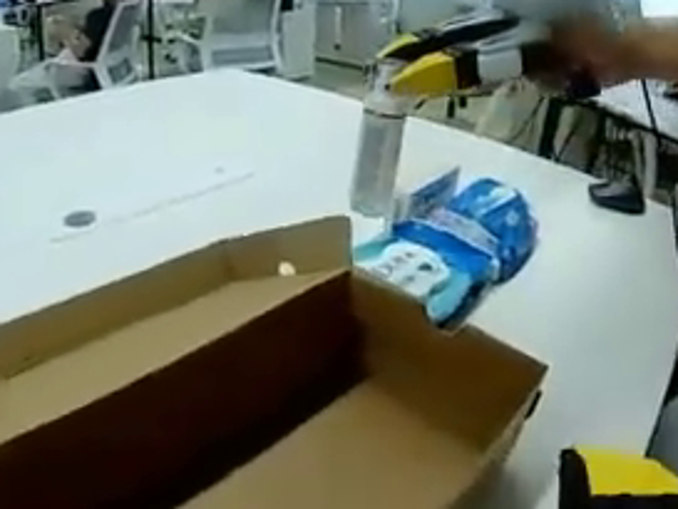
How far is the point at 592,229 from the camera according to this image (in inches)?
25.51

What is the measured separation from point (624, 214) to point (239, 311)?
0.617 m

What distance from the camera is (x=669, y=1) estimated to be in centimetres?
311.9

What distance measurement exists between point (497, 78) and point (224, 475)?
32.2 centimetres

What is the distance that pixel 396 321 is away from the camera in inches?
13.68

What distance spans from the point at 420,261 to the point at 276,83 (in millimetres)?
845

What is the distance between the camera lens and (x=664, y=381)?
40.0cm

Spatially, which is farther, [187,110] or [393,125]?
[187,110]

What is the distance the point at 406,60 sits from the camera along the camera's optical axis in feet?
1.171

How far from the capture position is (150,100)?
3.317 ft

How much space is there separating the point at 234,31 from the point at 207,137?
2.139 m

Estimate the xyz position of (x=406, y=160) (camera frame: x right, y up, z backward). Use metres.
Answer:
(0.106, 0.145, -0.803)

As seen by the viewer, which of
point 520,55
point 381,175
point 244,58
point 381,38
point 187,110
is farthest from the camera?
point 381,38

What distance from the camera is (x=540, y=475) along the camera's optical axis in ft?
1.047

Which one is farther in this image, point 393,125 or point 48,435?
point 393,125

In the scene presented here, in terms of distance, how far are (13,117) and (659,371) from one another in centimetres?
111.8

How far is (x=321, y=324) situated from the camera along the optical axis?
351 mm

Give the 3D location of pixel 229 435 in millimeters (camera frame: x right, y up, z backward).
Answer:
(-67, -117, -316)

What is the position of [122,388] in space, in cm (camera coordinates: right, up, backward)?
(-10.7, -7.0, -24.3)

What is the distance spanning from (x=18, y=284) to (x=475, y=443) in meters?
0.428

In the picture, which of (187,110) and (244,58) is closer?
(187,110)

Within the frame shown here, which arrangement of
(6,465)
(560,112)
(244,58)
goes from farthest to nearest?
1. (244,58)
2. (560,112)
3. (6,465)

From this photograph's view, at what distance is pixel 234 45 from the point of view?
8.864 ft
